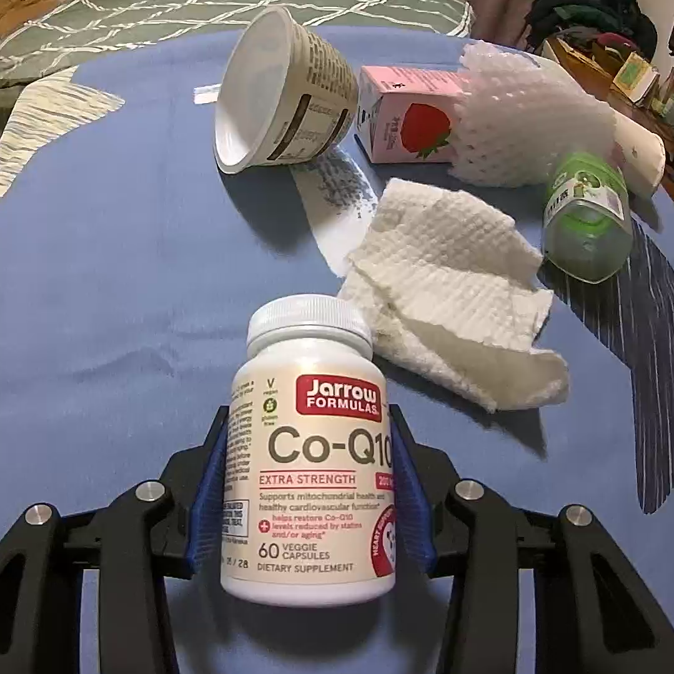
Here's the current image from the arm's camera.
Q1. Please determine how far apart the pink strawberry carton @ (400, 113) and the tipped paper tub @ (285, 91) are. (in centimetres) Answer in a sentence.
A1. Going straight from the pink strawberry carton @ (400, 113) to the tipped paper tub @ (285, 91) covers 7.0 cm.

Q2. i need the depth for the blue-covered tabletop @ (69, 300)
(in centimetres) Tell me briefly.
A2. The blue-covered tabletop @ (69, 300) is at a depth of 15.9 cm.

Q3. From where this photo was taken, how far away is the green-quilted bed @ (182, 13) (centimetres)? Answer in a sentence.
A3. Measured from the camera, the green-quilted bed @ (182, 13) is 101.1 cm away.

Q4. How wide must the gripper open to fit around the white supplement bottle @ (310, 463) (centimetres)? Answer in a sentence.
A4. The real-world width of the white supplement bottle @ (310, 463) is close to 4.2 cm.

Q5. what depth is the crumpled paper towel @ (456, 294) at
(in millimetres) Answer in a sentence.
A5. The crumpled paper towel @ (456, 294) lies at roughly 148 mm from the camera.

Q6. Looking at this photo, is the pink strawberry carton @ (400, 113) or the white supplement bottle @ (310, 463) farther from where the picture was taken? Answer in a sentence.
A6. Of the pair the pink strawberry carton @ (400, 113) and the white supplement bottle @ (310, 463), the one farther out is the pink strawberry carton.

